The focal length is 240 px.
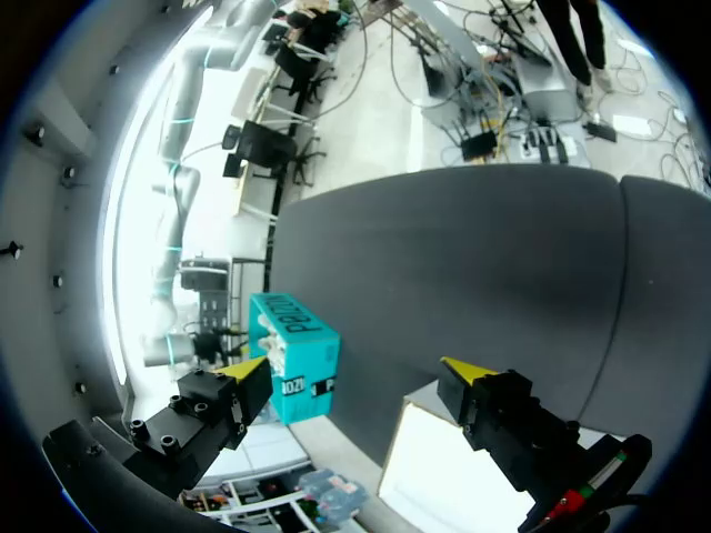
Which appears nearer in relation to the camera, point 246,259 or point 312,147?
point 312,147

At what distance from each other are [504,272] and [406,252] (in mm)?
201

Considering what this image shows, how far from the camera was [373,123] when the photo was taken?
1731mm

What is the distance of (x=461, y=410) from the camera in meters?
0.08

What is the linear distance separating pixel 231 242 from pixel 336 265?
279.8 cm

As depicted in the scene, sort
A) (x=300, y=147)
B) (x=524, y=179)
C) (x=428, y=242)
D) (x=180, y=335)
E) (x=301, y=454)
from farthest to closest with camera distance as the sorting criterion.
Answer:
(x=300, y=147) > (x=301, y=454) > (x=180, y=335) > (x=428, y=242) > (x=524, y=179)

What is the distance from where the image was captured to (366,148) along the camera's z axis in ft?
5.90

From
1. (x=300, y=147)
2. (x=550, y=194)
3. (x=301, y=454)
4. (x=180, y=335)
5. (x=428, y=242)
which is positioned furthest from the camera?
(x=300, y=147)

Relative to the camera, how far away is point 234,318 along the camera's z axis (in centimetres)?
305.5

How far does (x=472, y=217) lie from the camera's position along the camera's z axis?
0.34 meters

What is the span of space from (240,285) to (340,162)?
85.78 inches

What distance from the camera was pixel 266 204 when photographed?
312.9 cm

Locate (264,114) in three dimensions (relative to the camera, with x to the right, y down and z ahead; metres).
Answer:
(-1.351, -2.322, 2.671)

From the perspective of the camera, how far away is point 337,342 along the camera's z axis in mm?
604

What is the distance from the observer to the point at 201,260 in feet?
7.71

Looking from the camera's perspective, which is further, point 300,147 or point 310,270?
point 300,147

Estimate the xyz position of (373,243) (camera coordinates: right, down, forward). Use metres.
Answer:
(0.037, -0.067, 0.527)

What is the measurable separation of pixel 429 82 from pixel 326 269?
3.344 ft

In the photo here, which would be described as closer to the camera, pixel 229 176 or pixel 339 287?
pixel 339 287

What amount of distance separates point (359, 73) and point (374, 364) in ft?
9.43

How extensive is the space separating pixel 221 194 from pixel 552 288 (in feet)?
11.07

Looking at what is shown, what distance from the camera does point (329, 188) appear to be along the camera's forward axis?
2.20 metres

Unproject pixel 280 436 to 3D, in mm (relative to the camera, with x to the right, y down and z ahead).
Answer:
(-1090, 2328, 2616)
